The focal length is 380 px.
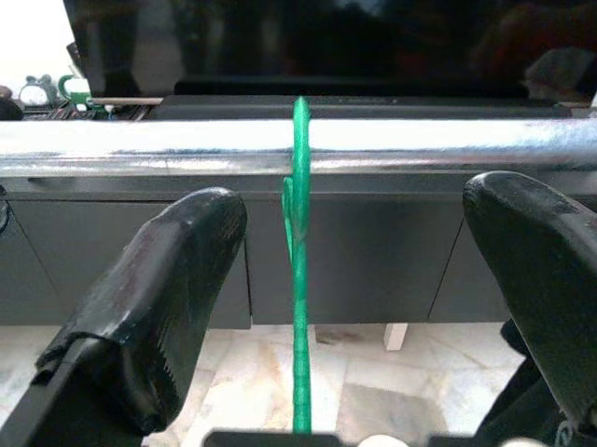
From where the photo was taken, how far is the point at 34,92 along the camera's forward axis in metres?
0.891

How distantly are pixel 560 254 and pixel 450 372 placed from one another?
3.415 ft

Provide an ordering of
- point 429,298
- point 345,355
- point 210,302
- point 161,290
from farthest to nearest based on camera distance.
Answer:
point 345,355 → point 429,298 → point 210,302 → point 161,290

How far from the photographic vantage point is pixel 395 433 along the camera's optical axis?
857 millimetres

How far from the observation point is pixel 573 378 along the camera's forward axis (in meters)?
0.068

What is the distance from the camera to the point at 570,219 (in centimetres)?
7.0

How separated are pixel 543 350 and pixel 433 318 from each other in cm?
80.8

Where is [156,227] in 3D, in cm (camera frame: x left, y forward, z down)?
(2.7, 7.0, 0.2)

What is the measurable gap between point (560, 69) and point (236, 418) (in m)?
1.051

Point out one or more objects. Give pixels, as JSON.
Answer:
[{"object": "green hanger", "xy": [300, 280]}, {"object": "rail", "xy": [447, 149]}]

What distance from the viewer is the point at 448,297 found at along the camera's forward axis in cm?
79.1

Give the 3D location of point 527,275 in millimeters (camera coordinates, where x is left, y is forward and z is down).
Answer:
(-46, 78, 12)

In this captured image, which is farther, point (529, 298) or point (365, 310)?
point (365, 310)

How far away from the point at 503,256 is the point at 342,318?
0.757m

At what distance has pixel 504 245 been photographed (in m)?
0.086

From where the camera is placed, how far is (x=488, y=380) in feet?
3.138

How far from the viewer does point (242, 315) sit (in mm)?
796

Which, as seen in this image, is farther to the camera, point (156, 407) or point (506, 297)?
point (506, 297)
